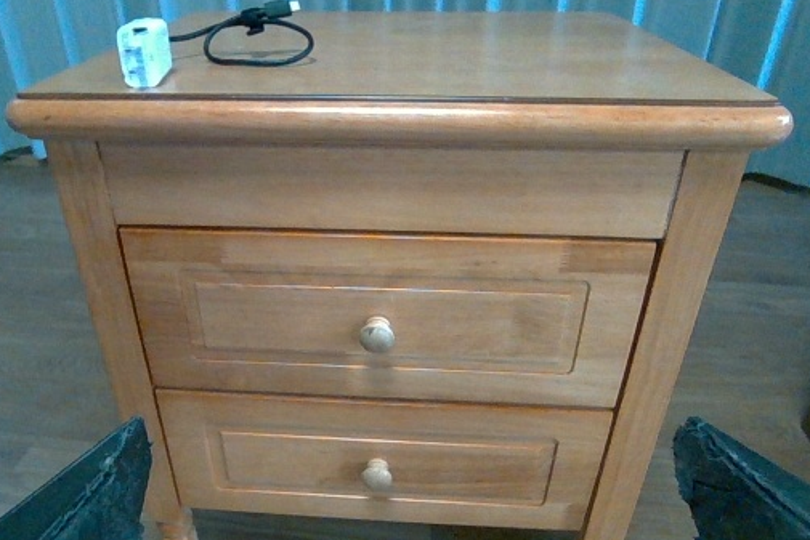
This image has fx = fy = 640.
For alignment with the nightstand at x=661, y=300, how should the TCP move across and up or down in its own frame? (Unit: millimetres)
Right by 208 mm, down by 158 mm.
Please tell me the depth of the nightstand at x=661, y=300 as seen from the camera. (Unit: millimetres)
441 mm.
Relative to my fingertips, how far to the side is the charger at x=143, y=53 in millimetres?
Left by 135 mm.
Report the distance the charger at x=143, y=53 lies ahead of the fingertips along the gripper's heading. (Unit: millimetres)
335 mm.
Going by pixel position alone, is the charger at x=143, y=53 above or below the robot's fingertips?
Above.
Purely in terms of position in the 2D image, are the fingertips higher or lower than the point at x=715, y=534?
Higher.
